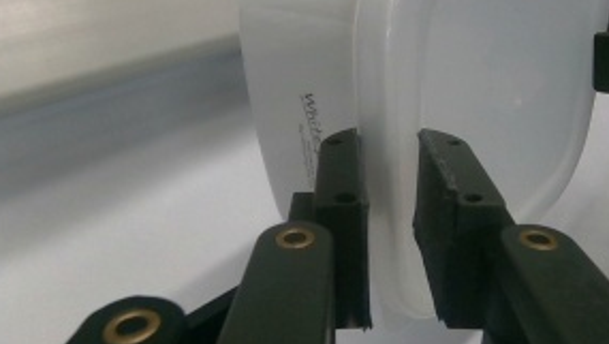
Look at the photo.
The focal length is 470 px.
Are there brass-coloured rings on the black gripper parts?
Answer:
Yes, several brass-coloured rings are visible on the black parts.
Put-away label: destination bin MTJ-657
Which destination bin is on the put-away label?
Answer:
The destination bin is MTJ-657.
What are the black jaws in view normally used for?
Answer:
Gripping and holding objects
From this vantage point, how far off is the white tub located at (441, 54)? Report lengths in centimetres.
Answer:
13.3
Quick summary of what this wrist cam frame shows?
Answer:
Black gripper fingers are positioned around the edge of a smooth white plastic item with small printed text on it, over a pale surface.
